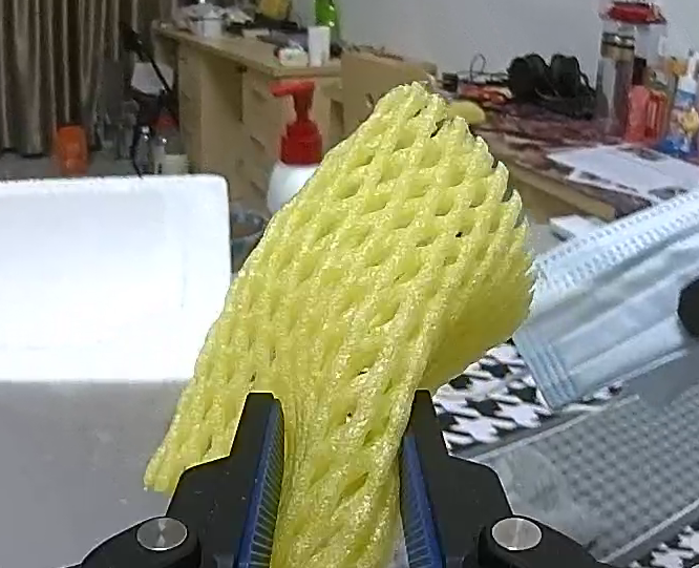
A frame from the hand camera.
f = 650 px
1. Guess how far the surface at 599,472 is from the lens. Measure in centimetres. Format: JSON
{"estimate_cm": 37.3}
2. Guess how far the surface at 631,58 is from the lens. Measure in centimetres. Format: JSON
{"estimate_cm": 122.0}
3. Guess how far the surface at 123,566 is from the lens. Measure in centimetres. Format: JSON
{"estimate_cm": 7.3}
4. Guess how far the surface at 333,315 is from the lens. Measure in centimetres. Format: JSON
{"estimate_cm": 11.7}
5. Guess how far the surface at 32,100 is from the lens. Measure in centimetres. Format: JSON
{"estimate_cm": 326.1}
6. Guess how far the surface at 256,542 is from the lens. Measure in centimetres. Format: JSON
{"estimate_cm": 8.6}
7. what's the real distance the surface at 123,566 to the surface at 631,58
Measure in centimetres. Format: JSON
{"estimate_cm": 140.3}
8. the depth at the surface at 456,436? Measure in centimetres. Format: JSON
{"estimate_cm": 40.5}
